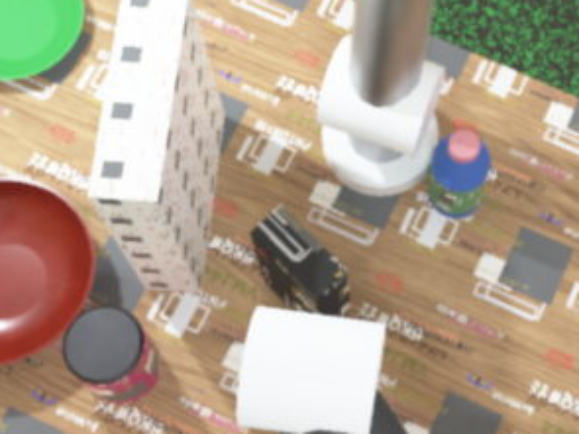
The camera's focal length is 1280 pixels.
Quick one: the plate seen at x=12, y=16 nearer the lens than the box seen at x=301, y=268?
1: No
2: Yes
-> 1: No
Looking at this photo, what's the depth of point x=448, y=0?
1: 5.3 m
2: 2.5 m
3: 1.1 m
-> 2: 2.5 m
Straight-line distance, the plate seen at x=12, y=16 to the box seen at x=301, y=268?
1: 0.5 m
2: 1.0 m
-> 1: 0.5 m
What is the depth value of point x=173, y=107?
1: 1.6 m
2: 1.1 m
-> 2: 1.1 m
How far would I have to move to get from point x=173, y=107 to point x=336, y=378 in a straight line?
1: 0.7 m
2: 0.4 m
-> 2: 0.4 m
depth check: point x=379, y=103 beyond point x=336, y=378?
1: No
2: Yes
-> 2: Yes
